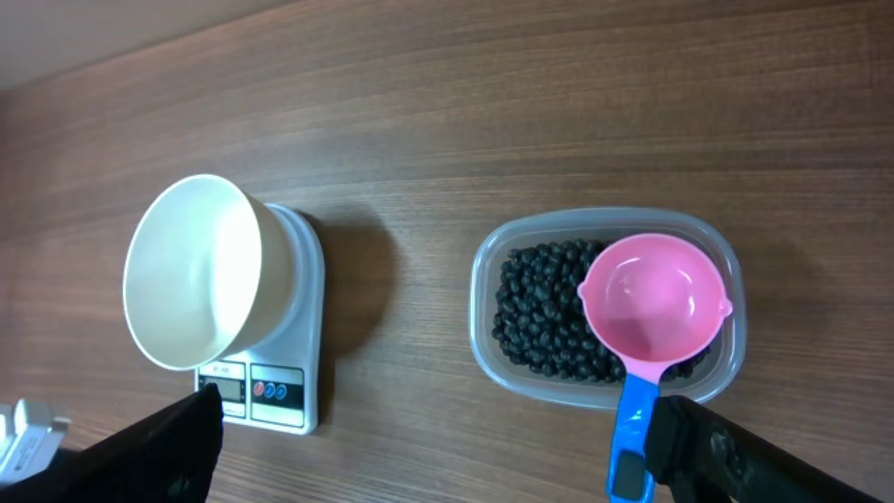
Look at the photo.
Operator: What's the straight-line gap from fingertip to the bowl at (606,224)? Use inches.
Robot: about 8.9 inches
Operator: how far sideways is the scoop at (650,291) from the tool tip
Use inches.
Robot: right: 5.0 inches
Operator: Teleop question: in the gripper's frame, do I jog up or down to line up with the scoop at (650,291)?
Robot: down
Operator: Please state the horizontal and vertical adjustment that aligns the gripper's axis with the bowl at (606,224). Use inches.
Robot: right: 4.1 inches / down: 1.3 inches
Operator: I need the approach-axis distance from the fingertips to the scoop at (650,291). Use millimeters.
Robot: about 172 millimeters
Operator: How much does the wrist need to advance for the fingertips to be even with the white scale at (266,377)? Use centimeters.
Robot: about 27.1 centimeters
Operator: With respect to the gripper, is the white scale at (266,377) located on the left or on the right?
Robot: left
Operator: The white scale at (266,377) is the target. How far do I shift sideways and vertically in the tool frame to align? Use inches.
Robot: left: 6.8 inches / down: 8.7 inches
